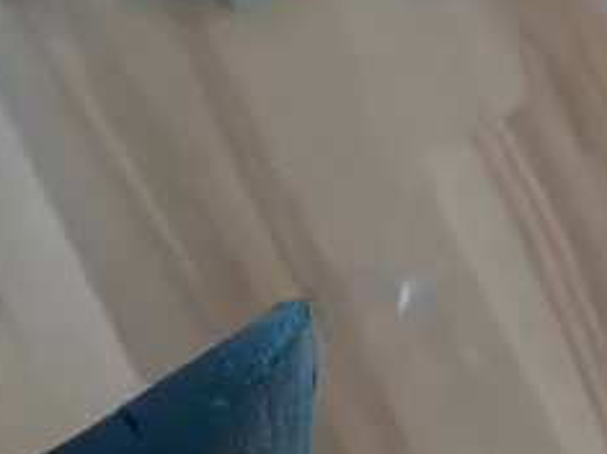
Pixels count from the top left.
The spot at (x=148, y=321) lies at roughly 21.7 cm from the camera.
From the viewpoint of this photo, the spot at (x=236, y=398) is 8.1 cm away.
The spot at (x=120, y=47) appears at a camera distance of 22.2 cm.
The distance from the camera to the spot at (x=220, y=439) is 7.5 cm.
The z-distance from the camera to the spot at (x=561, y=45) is 23.3 cm.
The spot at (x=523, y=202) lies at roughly 22.8 cm from the camera.
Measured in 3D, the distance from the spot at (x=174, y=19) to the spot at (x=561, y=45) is 10.8 cm.
